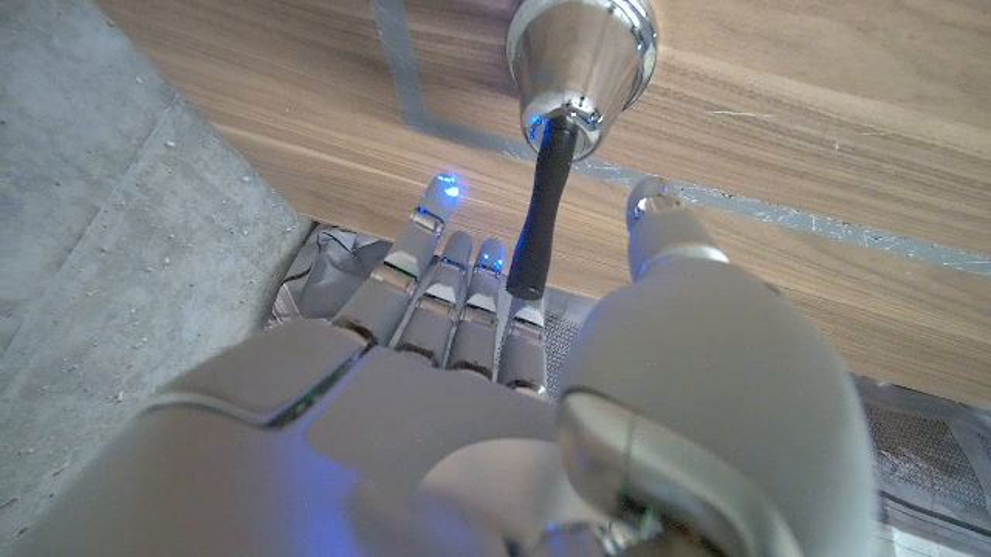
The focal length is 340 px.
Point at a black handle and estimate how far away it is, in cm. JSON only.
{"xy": [531, 257], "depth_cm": 13.2}
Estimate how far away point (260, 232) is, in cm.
44.7
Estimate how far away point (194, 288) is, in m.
0.37
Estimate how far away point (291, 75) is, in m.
0.24
